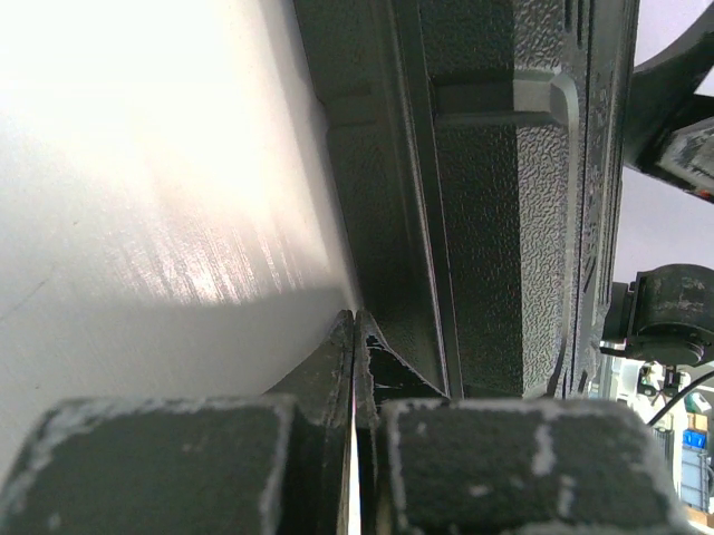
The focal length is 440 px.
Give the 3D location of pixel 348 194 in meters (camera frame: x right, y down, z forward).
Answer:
(-0.003, -0.022, 0.129)

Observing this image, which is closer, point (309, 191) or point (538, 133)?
point (538, 133)

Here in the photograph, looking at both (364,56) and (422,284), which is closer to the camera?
(364,56)

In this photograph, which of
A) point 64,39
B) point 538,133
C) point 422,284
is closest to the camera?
point 64,39

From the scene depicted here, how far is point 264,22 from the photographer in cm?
10.8

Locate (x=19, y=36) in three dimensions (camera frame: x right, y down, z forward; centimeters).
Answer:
(-5.4, -3.7, 6.8)

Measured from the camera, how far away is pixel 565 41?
90 millimetres

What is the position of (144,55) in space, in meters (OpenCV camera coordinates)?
(-0.043, -0.042, 0.085)

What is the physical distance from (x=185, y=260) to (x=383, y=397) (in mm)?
53

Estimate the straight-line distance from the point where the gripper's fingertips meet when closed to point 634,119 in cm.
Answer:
21.0

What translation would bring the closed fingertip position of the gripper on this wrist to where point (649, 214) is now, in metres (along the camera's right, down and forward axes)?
(0.449, -0.102, 0.515)

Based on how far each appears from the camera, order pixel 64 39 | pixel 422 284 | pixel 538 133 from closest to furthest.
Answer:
pixel 64 39 → pixel 538 133 → pixel 422 284

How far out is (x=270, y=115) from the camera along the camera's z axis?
0.113 m

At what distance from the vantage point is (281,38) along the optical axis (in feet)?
0.369

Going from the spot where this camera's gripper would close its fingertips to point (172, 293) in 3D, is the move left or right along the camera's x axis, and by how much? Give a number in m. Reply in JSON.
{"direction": "left", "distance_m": 0.039}

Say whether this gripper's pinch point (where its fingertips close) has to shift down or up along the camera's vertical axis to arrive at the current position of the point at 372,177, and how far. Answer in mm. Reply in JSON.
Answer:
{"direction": "up", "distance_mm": 44}

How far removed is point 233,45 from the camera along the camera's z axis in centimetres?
10.1

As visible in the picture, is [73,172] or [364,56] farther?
[364,56]

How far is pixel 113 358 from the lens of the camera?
0.086 meters

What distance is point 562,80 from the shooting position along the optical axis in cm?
9.3

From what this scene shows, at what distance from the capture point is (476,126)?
9.6cm

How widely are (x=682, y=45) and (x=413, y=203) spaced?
23.1 cm

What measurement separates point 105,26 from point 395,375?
86mm

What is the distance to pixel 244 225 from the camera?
11.0cm

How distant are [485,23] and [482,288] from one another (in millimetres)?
63

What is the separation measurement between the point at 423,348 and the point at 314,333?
35mm

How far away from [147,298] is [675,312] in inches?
16.77
